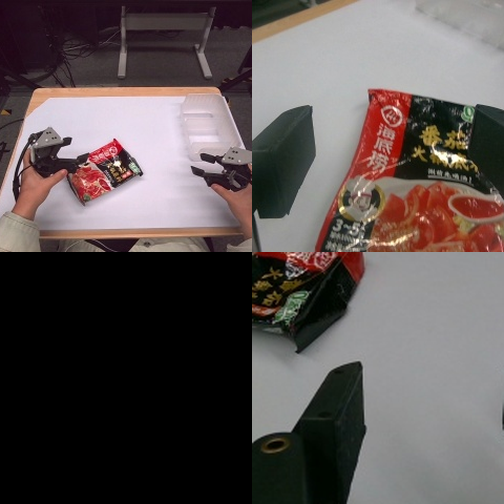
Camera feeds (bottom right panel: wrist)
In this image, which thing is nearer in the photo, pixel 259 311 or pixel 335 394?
pixel 335 394

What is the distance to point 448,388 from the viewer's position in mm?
225

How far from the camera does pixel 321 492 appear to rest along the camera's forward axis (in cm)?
7.7

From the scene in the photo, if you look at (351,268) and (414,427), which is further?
(351,268)

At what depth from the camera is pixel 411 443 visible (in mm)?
198

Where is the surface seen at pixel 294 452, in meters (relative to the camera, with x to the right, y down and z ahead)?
(-0.017, 0.015, 0.067)

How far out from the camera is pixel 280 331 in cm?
24.8

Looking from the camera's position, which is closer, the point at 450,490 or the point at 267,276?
the point at 450,490

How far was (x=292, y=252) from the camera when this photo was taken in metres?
0.32

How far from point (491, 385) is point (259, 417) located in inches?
6.36

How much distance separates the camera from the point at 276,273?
308mm

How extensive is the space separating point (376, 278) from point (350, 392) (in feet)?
0.85

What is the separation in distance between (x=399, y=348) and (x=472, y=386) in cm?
6.6

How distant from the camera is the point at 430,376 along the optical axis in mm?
233

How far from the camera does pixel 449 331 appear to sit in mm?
266

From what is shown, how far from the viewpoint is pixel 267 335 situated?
271mm

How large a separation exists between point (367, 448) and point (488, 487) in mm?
74

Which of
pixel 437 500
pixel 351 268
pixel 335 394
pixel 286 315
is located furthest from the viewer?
pixel 351 268

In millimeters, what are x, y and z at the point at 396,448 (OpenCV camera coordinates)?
(12, 43, 197)

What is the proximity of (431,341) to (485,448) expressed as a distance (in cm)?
10.1

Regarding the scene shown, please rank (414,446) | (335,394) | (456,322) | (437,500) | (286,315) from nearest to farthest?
(335,394) → (437,500) → (414,446) → (286,315) → (456,322)

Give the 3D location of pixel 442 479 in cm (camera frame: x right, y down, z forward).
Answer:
(3.7, 5.9, 18.1)

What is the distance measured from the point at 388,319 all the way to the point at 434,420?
0.361 feet
